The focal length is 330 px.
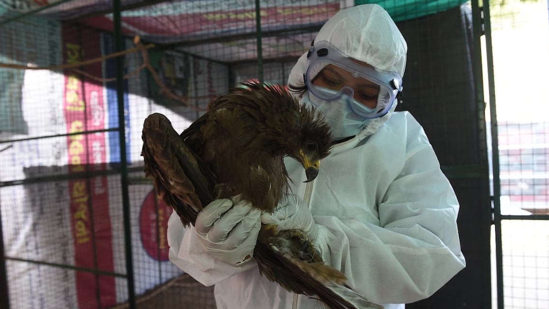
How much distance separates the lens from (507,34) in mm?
2318

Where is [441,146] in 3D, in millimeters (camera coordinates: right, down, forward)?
(1274, -59, 2485)

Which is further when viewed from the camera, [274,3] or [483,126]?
[274,3]

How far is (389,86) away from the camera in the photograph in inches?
54.0

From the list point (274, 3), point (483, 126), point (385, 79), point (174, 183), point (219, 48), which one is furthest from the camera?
point (219, 48)

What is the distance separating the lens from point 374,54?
1.34 meters

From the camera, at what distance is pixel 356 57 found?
134cm

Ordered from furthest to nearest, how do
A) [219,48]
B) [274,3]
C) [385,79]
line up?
1. [219,48]
2. [274,3]
3. [385,79]

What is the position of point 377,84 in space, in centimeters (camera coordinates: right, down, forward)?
(44, -29, 138)

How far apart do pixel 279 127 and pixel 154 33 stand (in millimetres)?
4023

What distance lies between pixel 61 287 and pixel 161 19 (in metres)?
3.60

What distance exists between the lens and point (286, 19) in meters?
3.56

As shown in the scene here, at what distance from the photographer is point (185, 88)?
4.89 m

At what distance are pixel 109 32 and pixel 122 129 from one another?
217 centimetres

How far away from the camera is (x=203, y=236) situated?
3.66ft

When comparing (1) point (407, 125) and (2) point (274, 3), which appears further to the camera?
(2) point (274, 3)

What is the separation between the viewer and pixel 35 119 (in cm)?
422

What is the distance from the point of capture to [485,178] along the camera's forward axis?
220 centimetres

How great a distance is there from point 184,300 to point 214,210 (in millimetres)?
4270

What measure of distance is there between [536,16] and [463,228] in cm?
153

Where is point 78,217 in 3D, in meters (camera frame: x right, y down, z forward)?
(-2.60, 0.84, 4.41)

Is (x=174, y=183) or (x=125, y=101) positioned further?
(x=125, y=101)

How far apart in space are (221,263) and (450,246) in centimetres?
89
